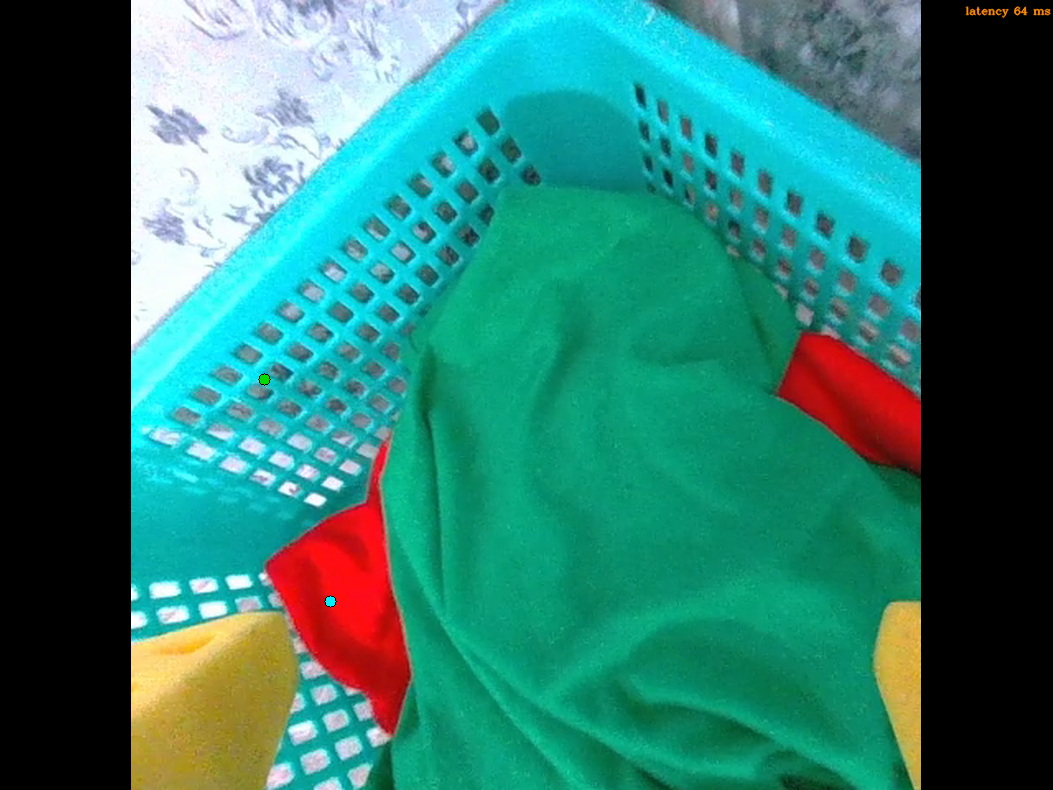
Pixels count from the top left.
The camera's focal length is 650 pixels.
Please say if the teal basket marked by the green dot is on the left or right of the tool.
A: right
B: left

B: left

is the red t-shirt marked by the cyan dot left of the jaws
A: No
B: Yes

B: Yes

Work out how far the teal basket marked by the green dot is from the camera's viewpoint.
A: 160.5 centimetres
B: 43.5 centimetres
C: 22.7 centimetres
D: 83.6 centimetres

C: 22.7 centimetres

